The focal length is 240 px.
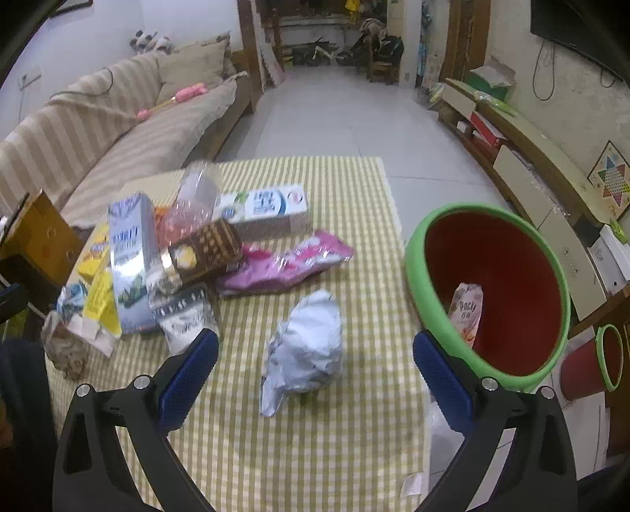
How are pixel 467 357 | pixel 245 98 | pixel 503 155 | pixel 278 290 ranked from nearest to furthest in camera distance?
pixel 467 357 < pixel 278 290 < pixel 503 155 < pixel 245 98

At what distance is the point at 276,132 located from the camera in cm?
137.6

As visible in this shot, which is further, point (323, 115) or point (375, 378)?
point (323, 115)

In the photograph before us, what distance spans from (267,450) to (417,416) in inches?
5.05

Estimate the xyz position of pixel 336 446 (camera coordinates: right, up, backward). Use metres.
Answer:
(0.017, -0.146, -0.154)

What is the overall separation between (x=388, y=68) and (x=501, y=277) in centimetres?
297.7

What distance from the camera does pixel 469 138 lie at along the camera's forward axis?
1194mm

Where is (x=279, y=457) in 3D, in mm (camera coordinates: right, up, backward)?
(-29, -156, -150)

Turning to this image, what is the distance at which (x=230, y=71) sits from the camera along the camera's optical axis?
3.905 ft

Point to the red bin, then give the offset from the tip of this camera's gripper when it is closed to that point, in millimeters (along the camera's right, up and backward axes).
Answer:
(500, 252), offset (281, 56, -161)

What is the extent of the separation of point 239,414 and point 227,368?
0.142ft

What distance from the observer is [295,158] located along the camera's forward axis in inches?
14.73

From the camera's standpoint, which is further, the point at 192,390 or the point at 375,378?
the point at 375,378

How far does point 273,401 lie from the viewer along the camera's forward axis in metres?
0.144

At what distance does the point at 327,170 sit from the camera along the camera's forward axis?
35.0cm

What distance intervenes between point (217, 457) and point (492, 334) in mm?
425

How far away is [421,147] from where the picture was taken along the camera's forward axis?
1240 millimetres

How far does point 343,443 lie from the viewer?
15.6cm
